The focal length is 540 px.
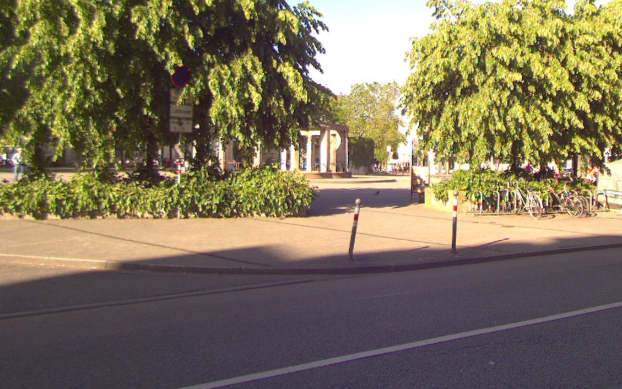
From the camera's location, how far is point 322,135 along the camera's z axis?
34958mm

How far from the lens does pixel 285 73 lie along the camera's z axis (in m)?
14.1

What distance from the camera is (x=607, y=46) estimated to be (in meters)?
16.6

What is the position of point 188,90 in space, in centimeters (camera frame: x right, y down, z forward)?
(-291, -245, 1348)

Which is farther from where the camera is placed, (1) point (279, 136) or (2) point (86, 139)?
(1) point (279, 136)

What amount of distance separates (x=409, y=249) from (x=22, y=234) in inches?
278

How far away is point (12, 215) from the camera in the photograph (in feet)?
44.9

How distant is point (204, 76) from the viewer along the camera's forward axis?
44.5 ft

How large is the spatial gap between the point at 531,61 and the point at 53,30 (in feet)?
39.9

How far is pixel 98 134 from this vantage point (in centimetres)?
1360

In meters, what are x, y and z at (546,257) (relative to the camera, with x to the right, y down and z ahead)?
(3.92, 1.01, 8.70)

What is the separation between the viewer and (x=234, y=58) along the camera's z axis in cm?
1333

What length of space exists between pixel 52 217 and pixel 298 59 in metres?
7.10

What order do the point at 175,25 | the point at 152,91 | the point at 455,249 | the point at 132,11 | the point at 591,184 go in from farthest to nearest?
the point at 591,184 > the point at 152,91 > the point at 175,25 > the point at 132,11 > the point at 455,249

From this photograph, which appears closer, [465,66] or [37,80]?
[37,80]

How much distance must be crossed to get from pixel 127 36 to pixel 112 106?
1.68m

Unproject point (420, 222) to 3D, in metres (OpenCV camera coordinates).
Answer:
(2.59, 0.64, 12.61)

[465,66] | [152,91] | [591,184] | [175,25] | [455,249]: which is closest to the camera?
[455,249]

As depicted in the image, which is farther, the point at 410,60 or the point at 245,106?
the point at 410,60

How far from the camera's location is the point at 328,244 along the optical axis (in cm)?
994

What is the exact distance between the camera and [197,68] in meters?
13.3

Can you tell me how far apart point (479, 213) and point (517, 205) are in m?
1.42

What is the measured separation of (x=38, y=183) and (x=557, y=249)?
38.2ft
